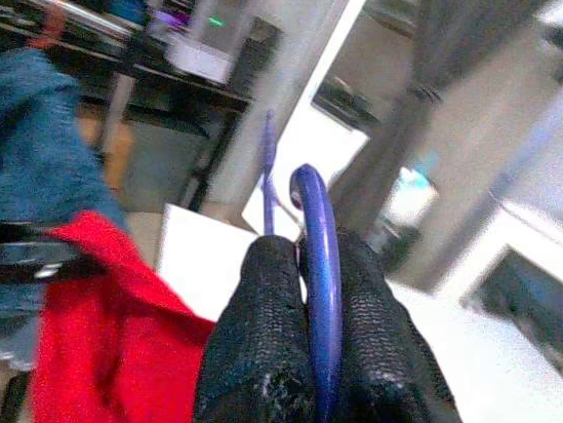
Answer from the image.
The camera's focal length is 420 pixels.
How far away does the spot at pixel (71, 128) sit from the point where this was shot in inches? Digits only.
18.7
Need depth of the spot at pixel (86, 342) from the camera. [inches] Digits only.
9.6
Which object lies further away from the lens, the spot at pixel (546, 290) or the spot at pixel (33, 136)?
spot at pixel (546, 290)
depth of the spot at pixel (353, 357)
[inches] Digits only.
2.4
